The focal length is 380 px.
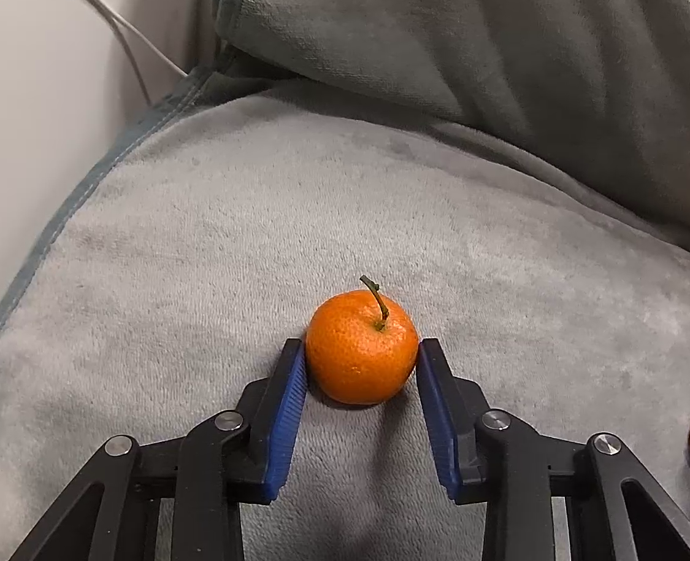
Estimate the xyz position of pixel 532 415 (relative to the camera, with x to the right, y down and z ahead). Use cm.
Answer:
(7.4, 5.5, 13.1)

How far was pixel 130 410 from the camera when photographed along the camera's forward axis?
103 millimetres

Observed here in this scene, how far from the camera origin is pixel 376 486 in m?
0.108

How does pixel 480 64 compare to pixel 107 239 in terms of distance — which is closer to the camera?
pixel 107 239

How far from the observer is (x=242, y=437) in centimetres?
7.9

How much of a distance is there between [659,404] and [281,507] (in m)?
0.191

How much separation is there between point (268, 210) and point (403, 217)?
0.064 metres

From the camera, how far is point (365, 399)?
0.369 feet

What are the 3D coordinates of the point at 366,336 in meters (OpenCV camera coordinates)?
(0.006, 0.016, 0.108)

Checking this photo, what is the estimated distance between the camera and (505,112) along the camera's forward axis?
0.207 metres

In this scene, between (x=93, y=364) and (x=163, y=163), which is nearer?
(x=93, y=364)

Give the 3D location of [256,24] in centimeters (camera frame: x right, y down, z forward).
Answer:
(-4.5, -12.3, 14.8)

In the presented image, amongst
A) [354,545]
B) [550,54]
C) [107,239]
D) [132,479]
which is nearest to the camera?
[132,479]

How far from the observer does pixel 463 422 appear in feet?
0.265

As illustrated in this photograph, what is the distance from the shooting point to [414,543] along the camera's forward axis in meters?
0.098

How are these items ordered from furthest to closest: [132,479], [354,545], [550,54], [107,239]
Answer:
1. [550,54]
2. [107,239]
3. [354,545]
4. [132,479]

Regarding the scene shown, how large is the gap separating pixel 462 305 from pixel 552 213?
0.110 m

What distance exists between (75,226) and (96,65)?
7.7 cm

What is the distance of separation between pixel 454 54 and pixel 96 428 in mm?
249

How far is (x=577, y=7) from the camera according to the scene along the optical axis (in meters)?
0.136

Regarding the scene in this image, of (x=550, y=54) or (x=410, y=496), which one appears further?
(x=550, y=54)

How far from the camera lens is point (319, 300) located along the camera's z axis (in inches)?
5.63

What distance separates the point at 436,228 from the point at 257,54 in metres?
0.136
